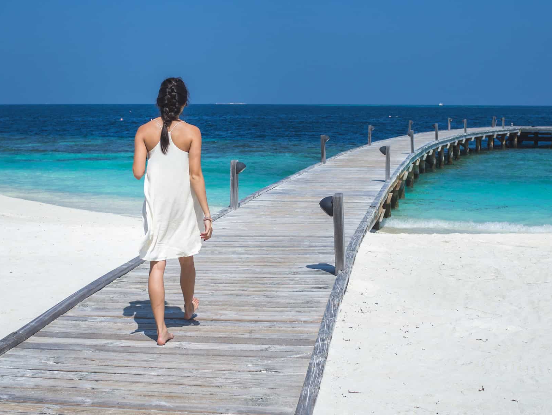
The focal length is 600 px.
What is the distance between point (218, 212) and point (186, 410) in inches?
239

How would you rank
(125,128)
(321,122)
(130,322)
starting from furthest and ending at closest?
(321,122) → (125,128) → (130,322)

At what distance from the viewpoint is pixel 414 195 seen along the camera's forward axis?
62.9 feet

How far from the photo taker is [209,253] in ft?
23.5

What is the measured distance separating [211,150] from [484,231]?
2553 centimetres

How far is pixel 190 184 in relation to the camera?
4.10 meters

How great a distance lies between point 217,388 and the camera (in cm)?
375

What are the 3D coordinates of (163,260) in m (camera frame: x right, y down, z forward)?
(-0.77, 0.36, 4.15)

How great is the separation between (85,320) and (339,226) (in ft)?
8.52

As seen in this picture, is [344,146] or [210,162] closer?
[210,162]

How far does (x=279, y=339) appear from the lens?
14.8ft

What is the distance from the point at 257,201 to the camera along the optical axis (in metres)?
10.9

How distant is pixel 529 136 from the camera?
3726 centimetres

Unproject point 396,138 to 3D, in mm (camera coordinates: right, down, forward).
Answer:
(5503, -3114, 27279)

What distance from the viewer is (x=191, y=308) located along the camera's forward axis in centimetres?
477

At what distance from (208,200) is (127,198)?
2.59m

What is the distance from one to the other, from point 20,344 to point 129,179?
19060 millimetres

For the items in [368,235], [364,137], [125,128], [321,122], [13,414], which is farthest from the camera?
[321,122]

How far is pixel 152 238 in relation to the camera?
13.3ft

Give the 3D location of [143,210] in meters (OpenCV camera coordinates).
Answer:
(-0.92, 0.02, 4.17)

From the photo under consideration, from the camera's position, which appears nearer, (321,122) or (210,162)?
(210,162)

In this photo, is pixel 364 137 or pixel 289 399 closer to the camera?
pixel 289 399

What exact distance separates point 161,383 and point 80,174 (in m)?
22.2
